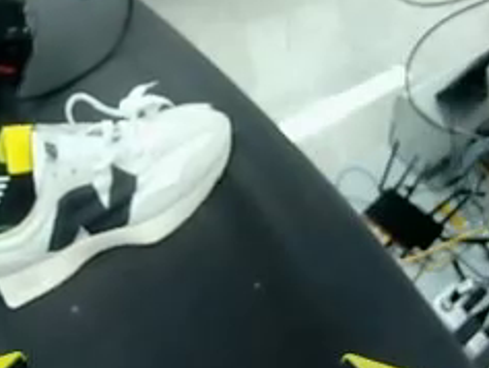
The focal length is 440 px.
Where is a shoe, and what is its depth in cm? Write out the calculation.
Location: (118, 182)
Edge pixels: (41, 127), (142, 245)
Span in pixels = √((142 - 41)² + (245 - 127)²) = 155 px
Actual span ≈ 14.1 cm
Distance from the camera = focal length × actual span / span in pixels = 440 × 14.1 / 155 = 40.0 cm
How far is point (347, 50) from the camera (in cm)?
173.5
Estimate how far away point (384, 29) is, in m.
1.791
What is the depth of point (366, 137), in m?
1.425
